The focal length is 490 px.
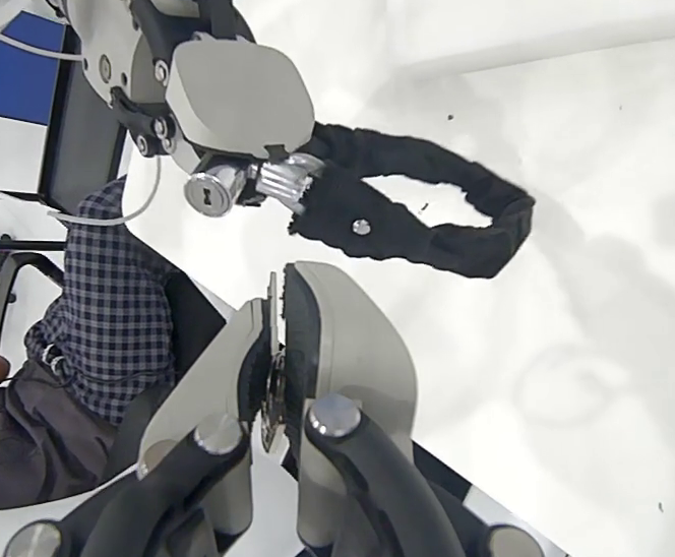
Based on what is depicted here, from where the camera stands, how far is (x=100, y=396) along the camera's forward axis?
80.3 centimetres

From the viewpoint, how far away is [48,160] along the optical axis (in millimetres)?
1266

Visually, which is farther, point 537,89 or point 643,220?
point 537,89

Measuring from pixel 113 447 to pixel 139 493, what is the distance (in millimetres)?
815

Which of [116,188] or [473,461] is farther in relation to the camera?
[116,188]

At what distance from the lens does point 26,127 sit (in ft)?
6.91

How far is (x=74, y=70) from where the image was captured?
3.928 feet

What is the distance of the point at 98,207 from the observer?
2.483 ft

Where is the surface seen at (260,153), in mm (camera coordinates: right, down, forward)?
(-28, -43, 172)

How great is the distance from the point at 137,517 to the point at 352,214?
5.50 inches

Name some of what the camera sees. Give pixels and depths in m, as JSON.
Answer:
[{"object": "keyhole", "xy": [210, 189], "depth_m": 0.167}]

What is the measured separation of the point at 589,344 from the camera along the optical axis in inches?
15.86

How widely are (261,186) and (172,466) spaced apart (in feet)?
0.40

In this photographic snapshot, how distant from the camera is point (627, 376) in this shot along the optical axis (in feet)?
1.27

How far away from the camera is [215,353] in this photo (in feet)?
0.35

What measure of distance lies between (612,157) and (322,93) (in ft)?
0.96

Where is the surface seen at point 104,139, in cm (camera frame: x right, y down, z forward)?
(-55.5, -32.6, 112.1)

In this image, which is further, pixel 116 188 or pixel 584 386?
pixel 116 188
